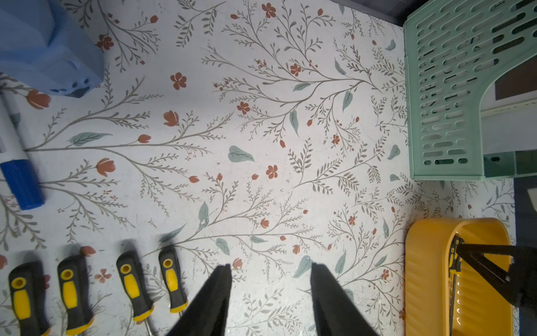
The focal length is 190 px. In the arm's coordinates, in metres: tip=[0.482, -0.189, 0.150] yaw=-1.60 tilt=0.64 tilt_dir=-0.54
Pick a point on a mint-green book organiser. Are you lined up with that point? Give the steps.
Mint-green book organiser: pixel (468, 40)
Going straight down, the gripper lands at: (229, 224)
Offset right in the picture ~ 0.292 m
Offset up in the picture ~ 0.216 m
Picture right, in the arm's axes = (cos(yaw), sin(yaw)) = (cos(-1.60), sin(-1.60)) = (-0.029, -1.000)
Picture up, in the arm's axes = (-sin(yaw), cos(yaw)) = (1.000, -0.029)
Move = offset right * picture right + offset up * picture up = 0.292 * (-0.029, -1.000) + 0.216 * (1.000, -0.029) = (0.208, -0.298) m
Goal = tip + move = (0.482, -0.189) + (0.208, -0.298) = (0.690, -0.487) m
Length of the move = sqrt(0.208**2 + (-0.298)**2) = 0.363 m
Lined up (within 0.02 m)? 0.363 >= 0.02, so no
